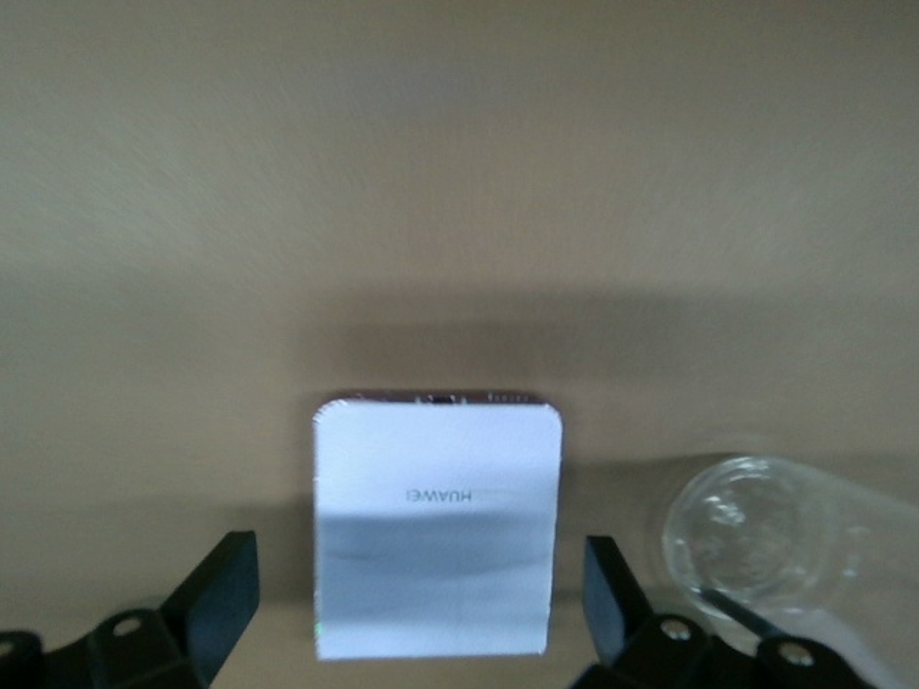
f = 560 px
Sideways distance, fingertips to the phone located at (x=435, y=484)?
2 mm to the right
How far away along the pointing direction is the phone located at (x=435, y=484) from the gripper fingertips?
18 mm
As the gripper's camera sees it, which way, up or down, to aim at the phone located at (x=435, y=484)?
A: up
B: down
A
